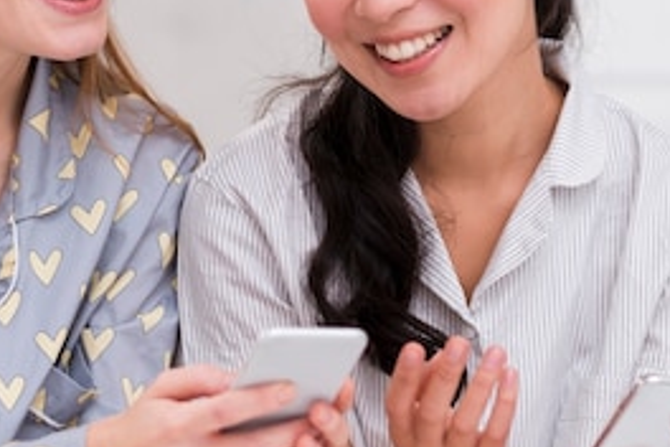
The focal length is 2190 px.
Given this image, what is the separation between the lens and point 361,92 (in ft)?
6.98

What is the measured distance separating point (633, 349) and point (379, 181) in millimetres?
282

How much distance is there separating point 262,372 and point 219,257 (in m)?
0.44

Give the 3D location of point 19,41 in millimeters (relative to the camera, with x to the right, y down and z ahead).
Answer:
(-280, -161, 1931)

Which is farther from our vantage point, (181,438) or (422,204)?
(422,204)

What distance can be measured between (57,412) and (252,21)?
1.40 metres

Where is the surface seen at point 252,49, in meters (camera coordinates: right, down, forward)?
(-0.12, -0.26, 3.25)

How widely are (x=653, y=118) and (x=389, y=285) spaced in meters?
2.43

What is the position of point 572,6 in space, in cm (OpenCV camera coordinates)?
(24, -22, 222)

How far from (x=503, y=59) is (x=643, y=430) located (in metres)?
0.49

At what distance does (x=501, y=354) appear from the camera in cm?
175

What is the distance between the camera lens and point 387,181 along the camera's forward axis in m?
2.07

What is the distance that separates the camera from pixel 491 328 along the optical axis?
205 cm

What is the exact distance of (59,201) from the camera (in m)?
2.01

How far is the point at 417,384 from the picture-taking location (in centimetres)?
180

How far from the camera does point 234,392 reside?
1621mm

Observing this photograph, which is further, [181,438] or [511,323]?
[511,323]

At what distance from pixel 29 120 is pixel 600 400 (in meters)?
0.59

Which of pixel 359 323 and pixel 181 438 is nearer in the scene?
pixel 181 438

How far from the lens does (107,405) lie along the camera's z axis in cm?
196

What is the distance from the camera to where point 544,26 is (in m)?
2.24
